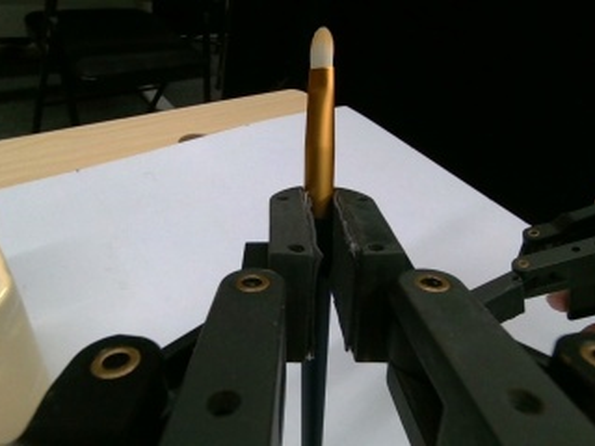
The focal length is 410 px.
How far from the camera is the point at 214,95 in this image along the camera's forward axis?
1.827 metres

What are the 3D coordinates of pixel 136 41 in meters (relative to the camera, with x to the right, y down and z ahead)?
(-0.464, -0.523, 1.150)

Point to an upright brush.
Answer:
(320, 121)

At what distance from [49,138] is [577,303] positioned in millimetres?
484

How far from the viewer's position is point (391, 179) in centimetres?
48.9

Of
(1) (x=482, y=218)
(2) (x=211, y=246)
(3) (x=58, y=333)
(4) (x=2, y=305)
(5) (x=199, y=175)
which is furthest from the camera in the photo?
(1) (x=482, y=218)

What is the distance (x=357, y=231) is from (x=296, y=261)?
0.016 m

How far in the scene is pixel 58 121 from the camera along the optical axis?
1.451 meters

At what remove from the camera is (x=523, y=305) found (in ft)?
0.638

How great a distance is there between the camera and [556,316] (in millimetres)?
378

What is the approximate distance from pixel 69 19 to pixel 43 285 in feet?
3.913

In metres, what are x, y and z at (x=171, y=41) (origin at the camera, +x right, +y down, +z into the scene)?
(-0.379, -0.546, 1.206)

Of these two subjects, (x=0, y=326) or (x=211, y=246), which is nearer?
(x=0, y=326)

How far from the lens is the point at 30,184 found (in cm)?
34.2

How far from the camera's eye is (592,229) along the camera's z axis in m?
0.200

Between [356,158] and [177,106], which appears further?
[177,106]

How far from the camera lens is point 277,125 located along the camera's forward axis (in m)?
0.519

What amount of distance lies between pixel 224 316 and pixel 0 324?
0.445ft
